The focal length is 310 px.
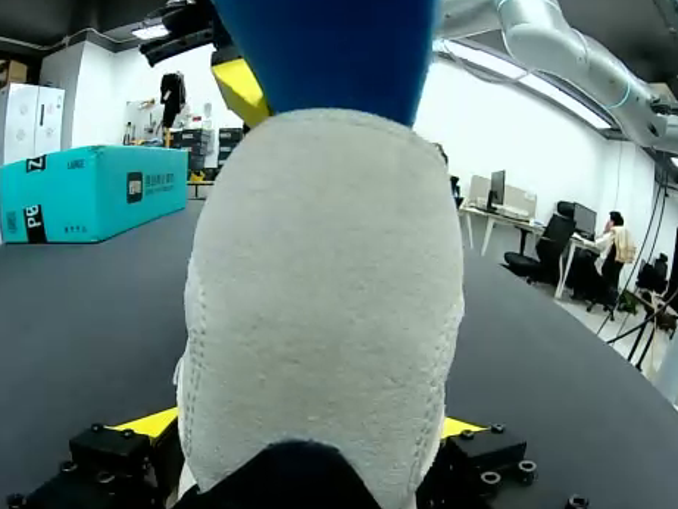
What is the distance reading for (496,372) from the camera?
0.20m

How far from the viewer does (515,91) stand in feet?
10.04

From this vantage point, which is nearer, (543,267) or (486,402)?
(486,402)

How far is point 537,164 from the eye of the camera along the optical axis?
131.04 inches

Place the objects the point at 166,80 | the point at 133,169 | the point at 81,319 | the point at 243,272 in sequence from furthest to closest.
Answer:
the point at 166,80 > the point at 133,169 > the point at 81,319 > the point at 243,272

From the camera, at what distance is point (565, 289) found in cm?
324.6

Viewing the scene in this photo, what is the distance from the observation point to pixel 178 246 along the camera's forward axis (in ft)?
1.29

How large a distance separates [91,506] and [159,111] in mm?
3774

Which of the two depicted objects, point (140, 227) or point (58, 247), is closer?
point (58, 247)

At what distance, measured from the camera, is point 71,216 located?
0.35m

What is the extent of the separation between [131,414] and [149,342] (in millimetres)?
70

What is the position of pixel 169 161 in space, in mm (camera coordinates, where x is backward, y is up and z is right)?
(-615, 227, -376)

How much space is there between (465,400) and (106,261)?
1.320 ft

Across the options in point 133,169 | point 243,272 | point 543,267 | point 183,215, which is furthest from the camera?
point 543,267

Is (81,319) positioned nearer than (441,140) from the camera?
Yes

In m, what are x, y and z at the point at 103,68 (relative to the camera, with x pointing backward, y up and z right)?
(-2.395, 2.375, -2.627)

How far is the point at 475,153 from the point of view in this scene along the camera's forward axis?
3.23 m

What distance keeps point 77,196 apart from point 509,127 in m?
4.07

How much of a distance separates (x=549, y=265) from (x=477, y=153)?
1.48m

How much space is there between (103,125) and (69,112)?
572mm

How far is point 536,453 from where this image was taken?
11.7cm

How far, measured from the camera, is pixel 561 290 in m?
3.06

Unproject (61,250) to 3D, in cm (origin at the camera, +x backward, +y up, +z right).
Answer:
(-32.7, 2.2, -41.1)
